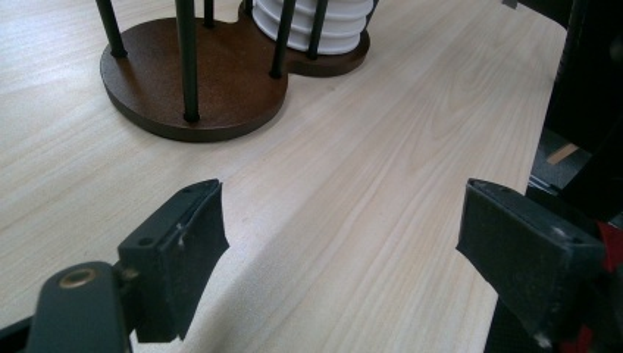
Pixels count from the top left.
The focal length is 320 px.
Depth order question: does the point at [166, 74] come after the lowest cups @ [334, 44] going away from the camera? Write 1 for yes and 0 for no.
0
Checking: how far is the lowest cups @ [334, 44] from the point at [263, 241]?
Around 0.153 m.
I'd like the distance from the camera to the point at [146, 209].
It's roughly 0.147 m from the lens.
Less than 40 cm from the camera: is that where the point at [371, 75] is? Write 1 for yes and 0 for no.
1
